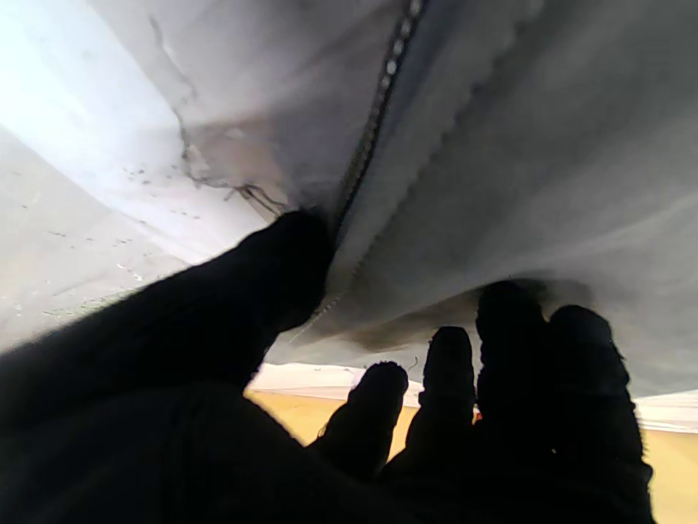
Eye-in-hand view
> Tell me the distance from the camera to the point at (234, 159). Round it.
approx. 9 cm
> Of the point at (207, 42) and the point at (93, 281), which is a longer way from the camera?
the point at (93, 281)
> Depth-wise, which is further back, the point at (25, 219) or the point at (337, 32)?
the point at (25, 219)
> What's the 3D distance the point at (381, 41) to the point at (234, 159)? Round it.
approx. 4 cm
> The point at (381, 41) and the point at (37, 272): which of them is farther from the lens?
the point at (37, 272)
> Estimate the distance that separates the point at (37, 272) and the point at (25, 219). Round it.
approx. 6 cm
